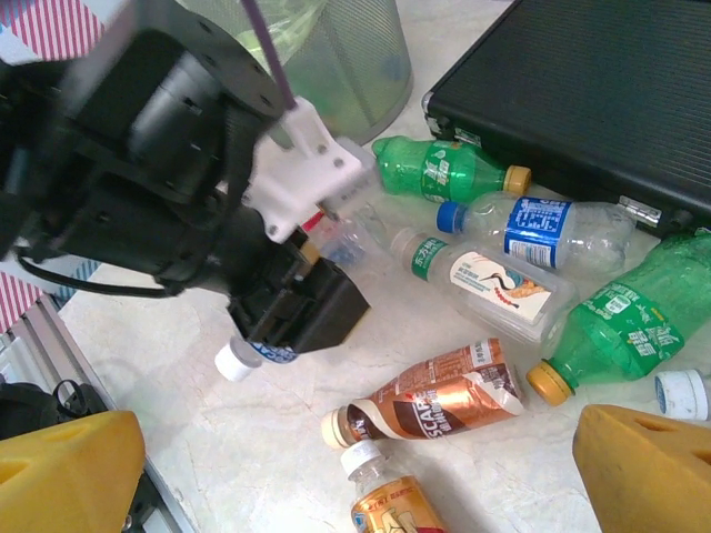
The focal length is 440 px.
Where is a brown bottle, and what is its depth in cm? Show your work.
Location: (439, 398)
Edges: (406, 369), (430, 439)
Size in the image = √((430 − 406)² + (439 − 369)²) = 74 px
Physical size ≈ 5.3 cm
Distance = focal length × physical size / size in the image = 440 × 5.3 / 74 = 31.5 cm
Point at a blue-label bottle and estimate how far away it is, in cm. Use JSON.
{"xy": [544, 230], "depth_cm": 34.4}
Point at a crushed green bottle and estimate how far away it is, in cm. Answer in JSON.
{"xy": [633, 317], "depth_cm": 28.5}
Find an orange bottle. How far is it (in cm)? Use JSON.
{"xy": [389, 505], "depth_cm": 29.3}
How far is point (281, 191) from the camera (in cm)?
25.7
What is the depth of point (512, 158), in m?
0.41
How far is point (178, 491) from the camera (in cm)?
42.3
